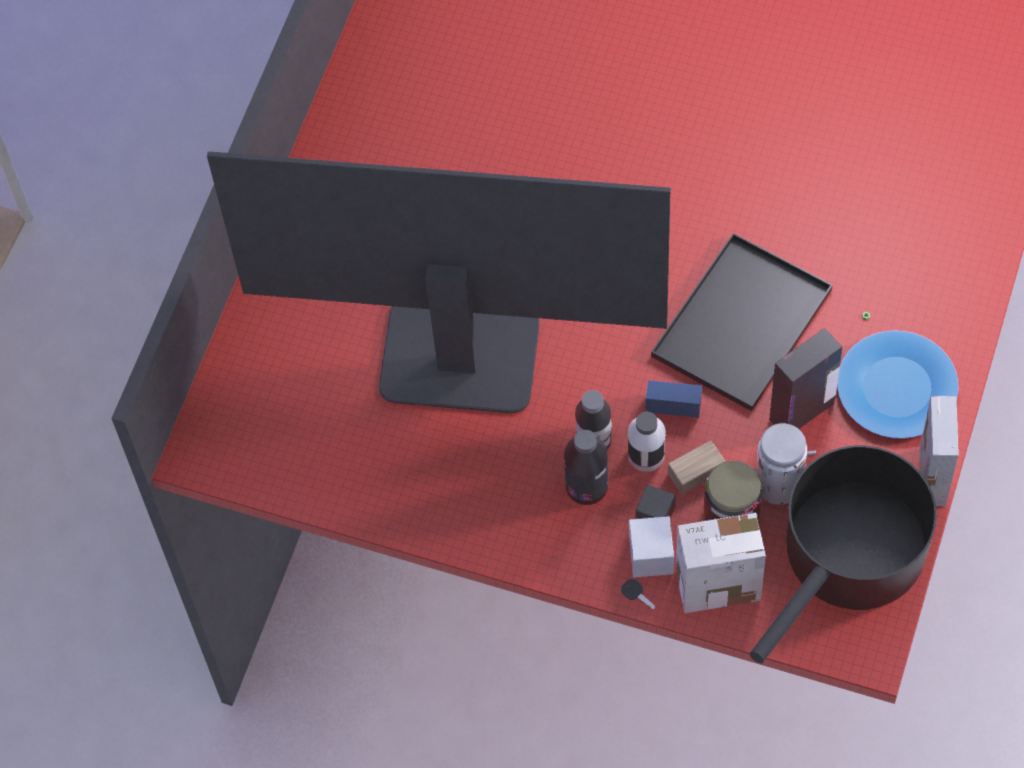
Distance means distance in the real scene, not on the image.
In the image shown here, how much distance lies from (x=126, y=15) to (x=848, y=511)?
216.5 cm

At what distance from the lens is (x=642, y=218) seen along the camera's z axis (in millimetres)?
3531

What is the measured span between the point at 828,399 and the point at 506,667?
3.502 feet

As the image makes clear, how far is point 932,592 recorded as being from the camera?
4.738m

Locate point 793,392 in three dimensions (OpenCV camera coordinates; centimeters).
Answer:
(38.7, 1.2, 374.6)

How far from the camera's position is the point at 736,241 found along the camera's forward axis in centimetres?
401.7

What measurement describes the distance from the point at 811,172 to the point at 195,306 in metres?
0.942

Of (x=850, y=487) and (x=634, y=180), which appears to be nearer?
(x=850, y=487)

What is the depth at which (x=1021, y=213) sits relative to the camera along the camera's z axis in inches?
158.39

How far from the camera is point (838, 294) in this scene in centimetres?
397.4

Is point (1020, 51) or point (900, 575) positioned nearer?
point (900, 575)

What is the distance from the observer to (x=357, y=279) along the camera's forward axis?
376.9cm

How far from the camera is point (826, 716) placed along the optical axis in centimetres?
464.4

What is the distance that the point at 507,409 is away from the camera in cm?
390.0

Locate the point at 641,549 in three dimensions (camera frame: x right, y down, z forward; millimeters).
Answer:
(178, 227, 3738)

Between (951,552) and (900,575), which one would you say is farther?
(951,552)

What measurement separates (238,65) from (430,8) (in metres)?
1.135
